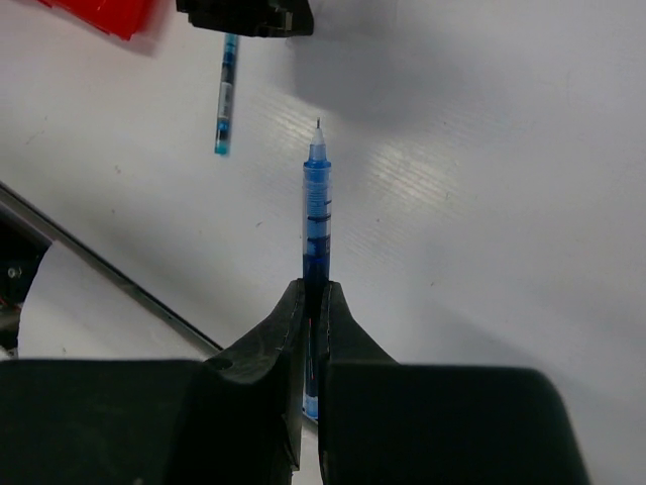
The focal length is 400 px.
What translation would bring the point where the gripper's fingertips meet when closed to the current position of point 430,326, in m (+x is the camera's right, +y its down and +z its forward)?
(0.076, 0.042, 0.131)

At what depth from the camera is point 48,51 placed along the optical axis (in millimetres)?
411

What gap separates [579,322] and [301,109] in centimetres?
24.8

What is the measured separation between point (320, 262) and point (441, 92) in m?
0.198

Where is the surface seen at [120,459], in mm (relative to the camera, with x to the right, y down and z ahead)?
(-16, 16, 29)

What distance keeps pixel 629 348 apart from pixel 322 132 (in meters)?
0.250

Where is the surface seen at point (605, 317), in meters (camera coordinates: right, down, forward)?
(0.170, 0.049, 0.244)

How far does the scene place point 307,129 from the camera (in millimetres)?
312

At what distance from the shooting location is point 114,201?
1.244 feet

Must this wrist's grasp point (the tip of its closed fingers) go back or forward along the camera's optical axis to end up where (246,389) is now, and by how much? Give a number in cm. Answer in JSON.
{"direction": "back", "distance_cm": 10.6}

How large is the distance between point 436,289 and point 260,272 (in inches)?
5.51

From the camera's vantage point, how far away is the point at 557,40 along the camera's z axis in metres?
0.254

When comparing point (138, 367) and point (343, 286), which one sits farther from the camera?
point (343, 286)

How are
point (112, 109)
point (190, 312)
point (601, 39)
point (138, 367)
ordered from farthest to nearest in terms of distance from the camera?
point (112, 109)
point (190, 312)
point (601, 39)
point (138, 367)

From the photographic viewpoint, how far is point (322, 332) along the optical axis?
9.5 centimetres

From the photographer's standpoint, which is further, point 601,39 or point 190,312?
point 190,312

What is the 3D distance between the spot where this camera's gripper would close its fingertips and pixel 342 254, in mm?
153

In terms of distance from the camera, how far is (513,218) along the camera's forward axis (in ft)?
0.859

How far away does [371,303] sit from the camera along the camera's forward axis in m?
0.294

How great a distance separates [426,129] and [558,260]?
124mm

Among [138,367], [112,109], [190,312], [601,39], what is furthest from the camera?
[112,109]

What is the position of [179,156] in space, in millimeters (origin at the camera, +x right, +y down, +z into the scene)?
(-137, -75, 353)

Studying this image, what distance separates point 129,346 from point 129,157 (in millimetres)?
177

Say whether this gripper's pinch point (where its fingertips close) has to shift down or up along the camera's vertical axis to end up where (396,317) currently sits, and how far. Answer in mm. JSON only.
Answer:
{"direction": "down", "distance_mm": 38}

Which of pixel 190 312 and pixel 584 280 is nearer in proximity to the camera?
pixel 584 280

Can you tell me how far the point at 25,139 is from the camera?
42.3cm

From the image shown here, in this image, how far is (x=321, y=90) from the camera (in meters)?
0.308
